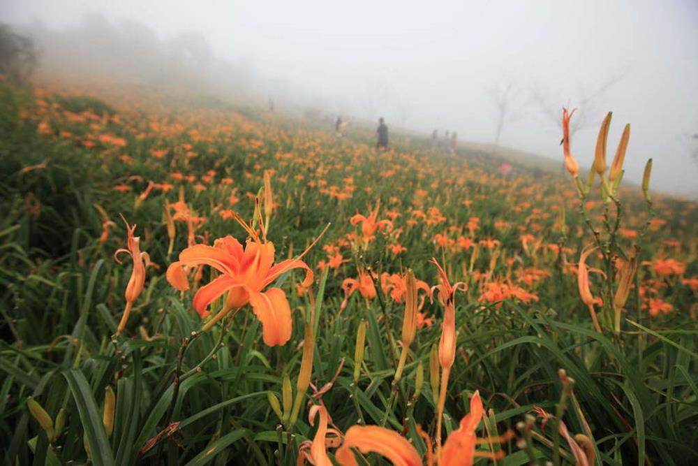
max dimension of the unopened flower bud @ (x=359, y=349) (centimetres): 5.3
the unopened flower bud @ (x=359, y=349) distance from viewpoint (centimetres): 35.8
